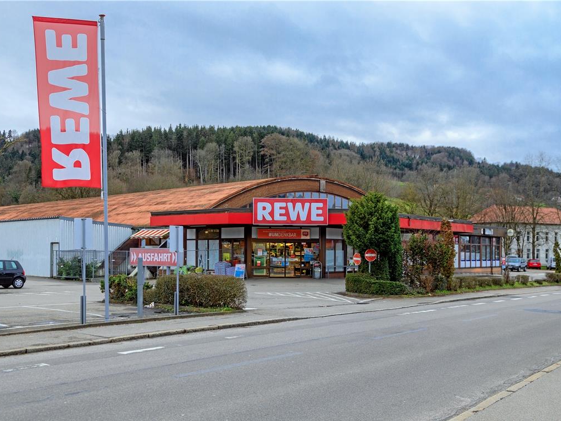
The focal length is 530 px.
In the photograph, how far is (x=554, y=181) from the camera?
7253 cm

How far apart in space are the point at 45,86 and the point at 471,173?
71.2m

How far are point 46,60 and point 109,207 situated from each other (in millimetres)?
45052

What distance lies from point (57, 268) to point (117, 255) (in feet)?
14.3

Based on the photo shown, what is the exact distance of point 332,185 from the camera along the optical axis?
45301 millimetres

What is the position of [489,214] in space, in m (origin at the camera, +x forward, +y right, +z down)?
(77.48, 30.83, 0.62)

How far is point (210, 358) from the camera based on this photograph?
32.9ft

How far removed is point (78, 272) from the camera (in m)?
37.1

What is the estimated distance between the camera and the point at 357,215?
27.0 meters

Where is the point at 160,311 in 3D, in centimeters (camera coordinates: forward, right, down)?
(1687, -383, 324)

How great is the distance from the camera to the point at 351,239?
2701 centimetres

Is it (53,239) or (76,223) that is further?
(53,239)

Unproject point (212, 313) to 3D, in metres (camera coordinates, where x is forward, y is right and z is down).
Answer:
(16.76, -2.15, 3.29)

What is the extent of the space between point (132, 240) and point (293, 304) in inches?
995

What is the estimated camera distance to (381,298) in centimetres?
2522

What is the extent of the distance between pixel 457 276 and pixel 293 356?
25.4 meters

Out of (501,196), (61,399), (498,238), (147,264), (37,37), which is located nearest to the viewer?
(61,399)

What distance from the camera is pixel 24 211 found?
205 ft

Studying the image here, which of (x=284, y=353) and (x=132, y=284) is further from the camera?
(x=132, y=284)

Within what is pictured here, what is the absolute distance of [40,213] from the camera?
191ft

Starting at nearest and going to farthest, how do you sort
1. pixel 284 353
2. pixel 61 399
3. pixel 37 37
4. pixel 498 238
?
pixel 61 399
pixel 284 353
pixel 37 37
pixel 498 238

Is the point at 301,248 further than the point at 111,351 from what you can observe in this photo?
Yes

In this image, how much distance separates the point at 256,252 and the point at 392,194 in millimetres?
44829
